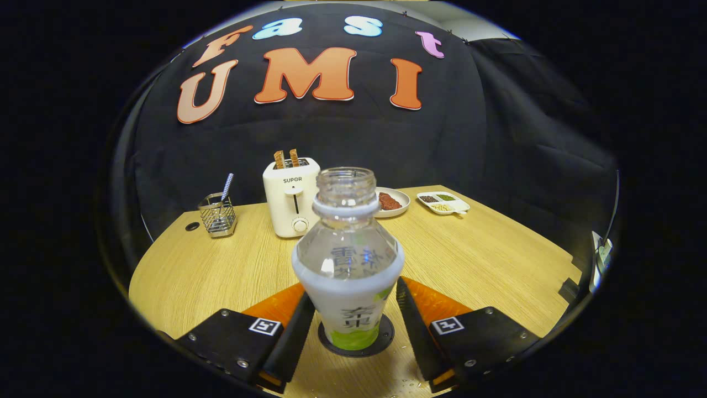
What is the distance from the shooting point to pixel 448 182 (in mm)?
857

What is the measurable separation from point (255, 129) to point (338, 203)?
1.919 ft

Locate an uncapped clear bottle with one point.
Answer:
(347,259)

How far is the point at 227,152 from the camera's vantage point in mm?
468

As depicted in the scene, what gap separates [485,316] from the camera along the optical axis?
2.40 inches

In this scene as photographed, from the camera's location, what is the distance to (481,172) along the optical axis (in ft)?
3.042

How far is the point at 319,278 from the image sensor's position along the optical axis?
0.273 ft

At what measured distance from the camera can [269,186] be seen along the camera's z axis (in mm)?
305

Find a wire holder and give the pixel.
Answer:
(217, 215)

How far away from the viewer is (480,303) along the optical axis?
0.188 meters

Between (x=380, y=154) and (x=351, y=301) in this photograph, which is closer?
(x=351, y=301)

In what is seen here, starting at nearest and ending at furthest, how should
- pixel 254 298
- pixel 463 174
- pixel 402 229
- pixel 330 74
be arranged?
pixel 254 298, pixel 402 229, pixel 330 74, pixel 463 174

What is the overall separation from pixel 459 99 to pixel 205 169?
1.215 m

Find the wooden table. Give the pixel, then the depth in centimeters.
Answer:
(486, 259), 28.2 centimeters

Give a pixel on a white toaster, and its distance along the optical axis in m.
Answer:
[292,196], 0.316 m

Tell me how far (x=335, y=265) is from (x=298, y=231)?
0.285 metres

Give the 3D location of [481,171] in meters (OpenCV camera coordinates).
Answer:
(0.767, -0.248, 0.924)

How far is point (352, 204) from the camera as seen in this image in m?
0.085

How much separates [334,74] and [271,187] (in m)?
0.536

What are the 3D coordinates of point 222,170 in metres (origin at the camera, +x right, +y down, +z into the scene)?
(-0.465, -0.141, 0.484)

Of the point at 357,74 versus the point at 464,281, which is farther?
the point at 357,74

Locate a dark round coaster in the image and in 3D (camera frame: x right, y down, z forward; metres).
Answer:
[387, 335], at (0.035, 0.176, 0.160)
